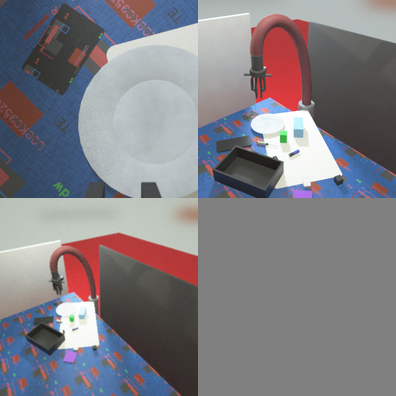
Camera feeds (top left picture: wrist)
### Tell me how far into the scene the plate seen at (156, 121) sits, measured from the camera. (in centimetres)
25.4 cm

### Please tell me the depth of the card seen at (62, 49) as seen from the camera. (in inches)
10.3 in

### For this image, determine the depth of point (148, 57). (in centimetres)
24.0 cm

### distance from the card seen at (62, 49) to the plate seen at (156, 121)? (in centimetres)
12.9 cm

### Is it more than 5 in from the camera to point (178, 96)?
yes

